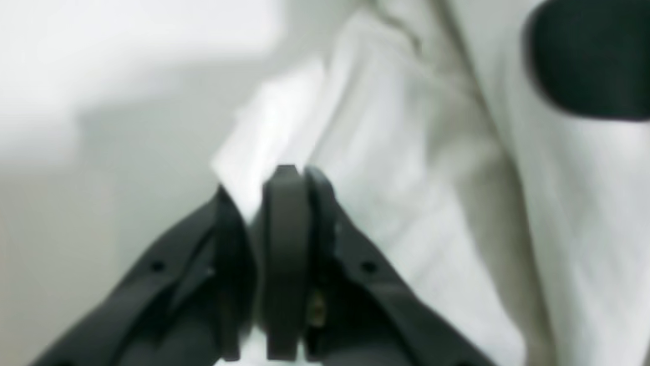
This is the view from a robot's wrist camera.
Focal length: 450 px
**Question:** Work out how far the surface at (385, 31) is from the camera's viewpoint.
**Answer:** 0.149 meters

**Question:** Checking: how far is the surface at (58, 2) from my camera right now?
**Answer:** 0.116 meters

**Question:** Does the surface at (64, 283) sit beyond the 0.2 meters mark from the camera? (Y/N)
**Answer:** N

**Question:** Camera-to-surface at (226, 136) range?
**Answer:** 0.127 meters

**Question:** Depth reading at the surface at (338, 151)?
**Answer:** 0.135 meters

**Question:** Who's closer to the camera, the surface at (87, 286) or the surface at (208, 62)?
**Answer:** the surface at (87, 286)

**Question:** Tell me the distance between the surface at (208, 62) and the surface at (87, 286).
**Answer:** 0.070 meters

